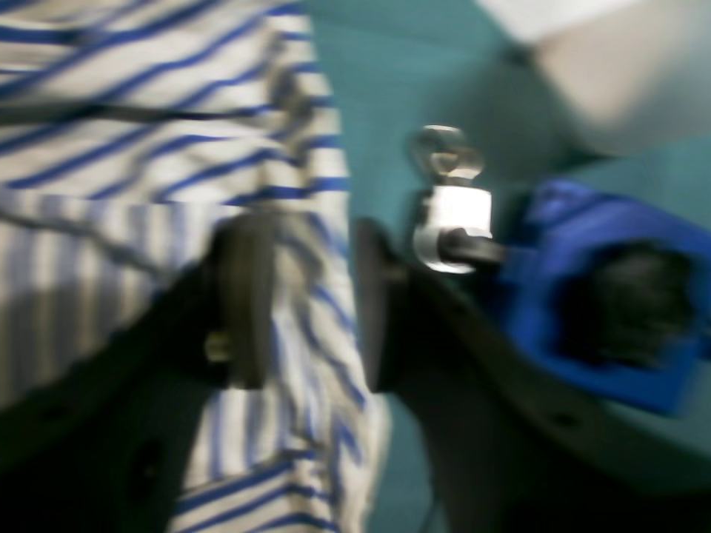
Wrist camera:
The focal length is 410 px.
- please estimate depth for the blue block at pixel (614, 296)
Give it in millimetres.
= 197
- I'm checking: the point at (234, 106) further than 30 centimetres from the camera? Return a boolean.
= False
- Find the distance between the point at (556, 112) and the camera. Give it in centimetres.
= 23.7
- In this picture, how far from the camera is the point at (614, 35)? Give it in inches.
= 8.4
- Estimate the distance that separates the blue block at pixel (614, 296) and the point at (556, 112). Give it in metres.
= 0.106
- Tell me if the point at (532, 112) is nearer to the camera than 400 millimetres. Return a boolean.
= True
